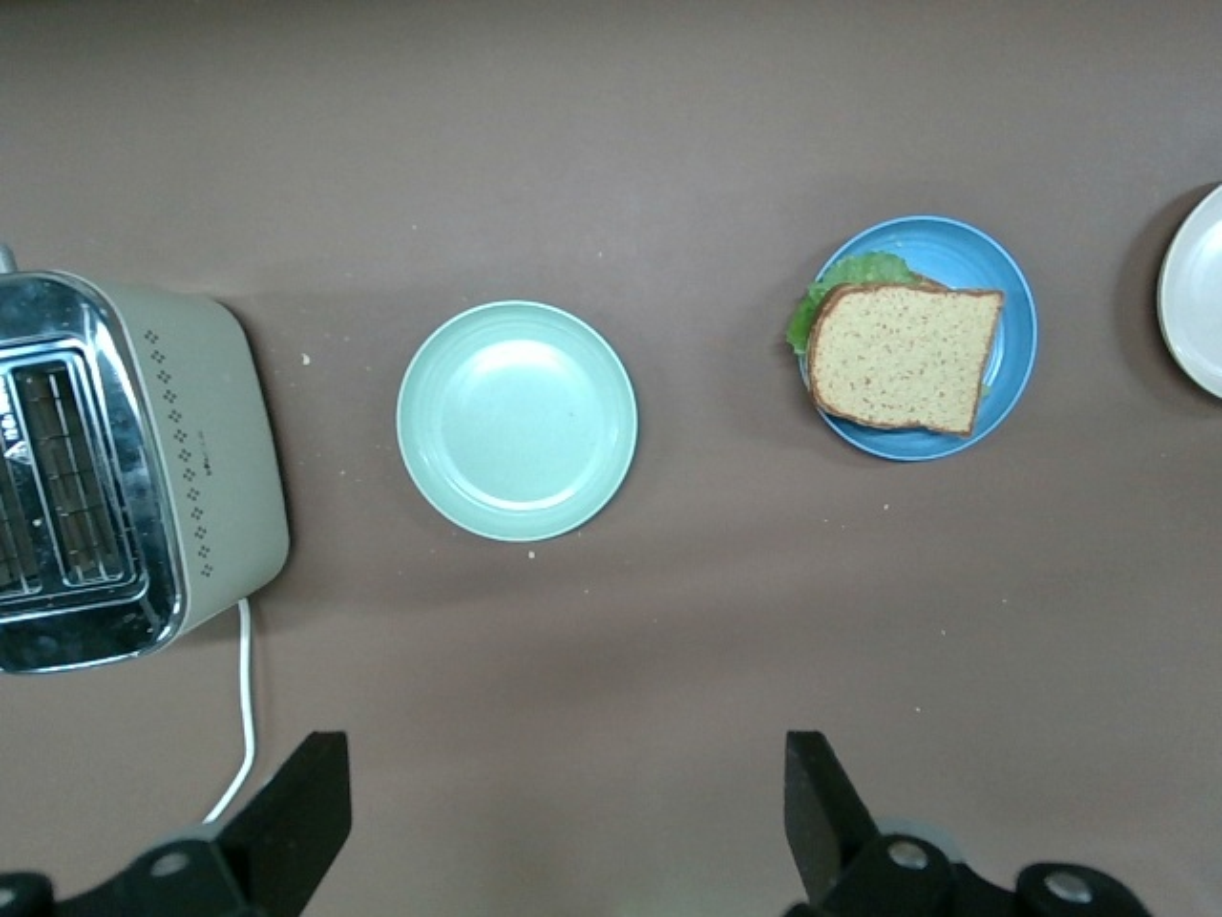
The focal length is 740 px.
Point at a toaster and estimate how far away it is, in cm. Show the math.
Pixel: (142, 497)
Endpoints: (144, 289), (144, 654)
Size in the image = 654 − 289 = 365 px
Real size ≈ 24.2 cm
Depth = focal length × real size ÷ size in the image = 740 × 24.2 ÷ 365 = 49.1 cm
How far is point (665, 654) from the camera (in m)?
0.67
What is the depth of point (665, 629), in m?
0.66
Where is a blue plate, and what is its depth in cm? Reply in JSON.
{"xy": [944, 249], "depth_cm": 61.8}
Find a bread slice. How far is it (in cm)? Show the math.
Pixel: (898, 354)
Endpoints: (808, 345), (984, 364)
Size in the image = √((984 − 808)² + (364 − 345)²) = 177 px
Real size ≈ 14.2 cm
Depth = focal length × real size ÷ size in the image = 740 × 14.2 ÷ 177 = 59.4 cm
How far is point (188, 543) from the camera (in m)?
0.48
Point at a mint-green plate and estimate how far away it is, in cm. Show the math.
Pixel: (516, 396)
Endpoints: (398, 421), (636, 421)
Size in the image = 636 − 398 = 238 px
Real size ≈ 19.9 cm
Depth = focal length × real size ÷ size in the image = 740 × 19.9 ÷ 238 = 61.9 cm
